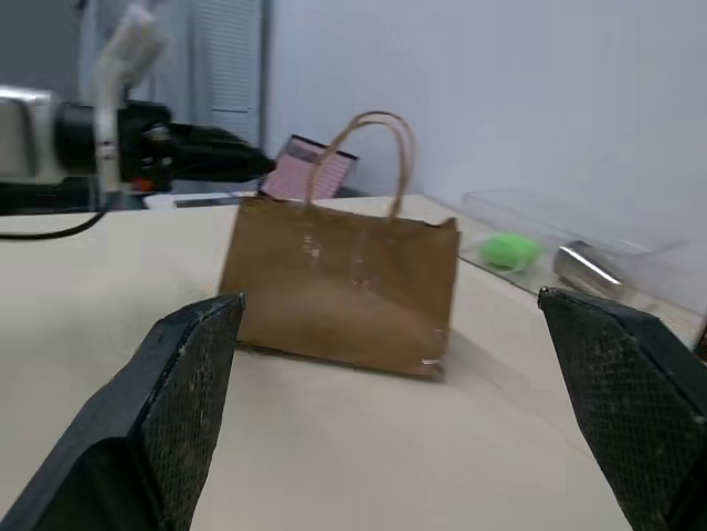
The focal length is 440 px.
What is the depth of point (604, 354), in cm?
7.7
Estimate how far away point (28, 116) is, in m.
0.268
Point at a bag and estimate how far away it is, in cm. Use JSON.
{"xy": [345, 288], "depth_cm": 37.5}
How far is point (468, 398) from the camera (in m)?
0.346
